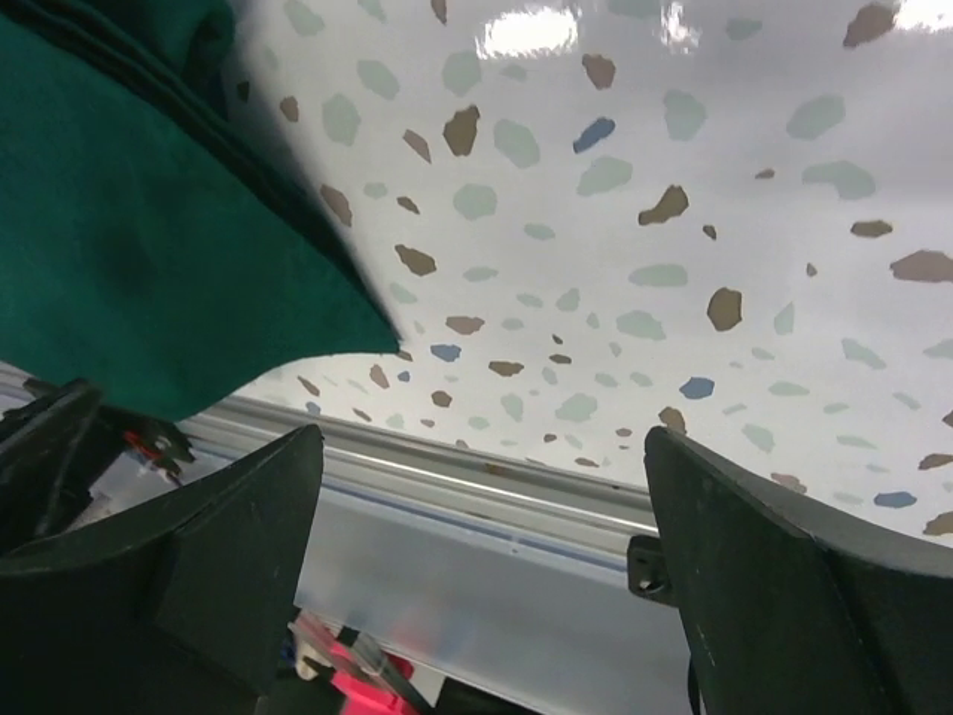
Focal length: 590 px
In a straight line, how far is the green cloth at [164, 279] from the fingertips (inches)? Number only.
7.2
